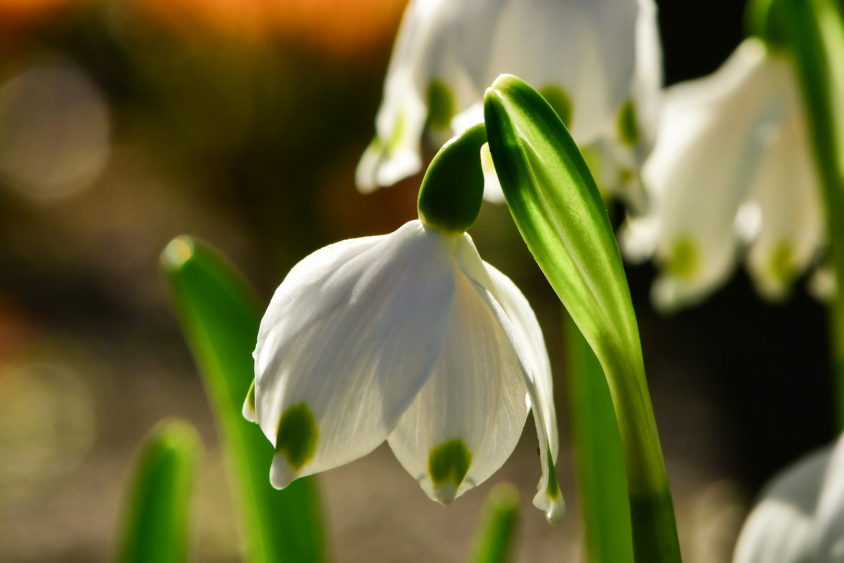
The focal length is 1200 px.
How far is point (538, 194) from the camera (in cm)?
8.2
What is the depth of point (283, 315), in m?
0.085
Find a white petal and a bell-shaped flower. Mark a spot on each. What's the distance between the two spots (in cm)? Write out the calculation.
White petal: pixel (526, 360), depth ≈ 8.4 cm
Bell-shaped flower: pixel (406, 351), depth ≈ 8.4 cm
Gap in the image plane ≈ 0.8 cm
Depth gap = 8.4 − 8.4 = 0.0 cm
Total distance = √(gap in the image plane² + depth gap²) = √(0.8² + 0.0²) = 0.8 cm
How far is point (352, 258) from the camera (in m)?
0.088
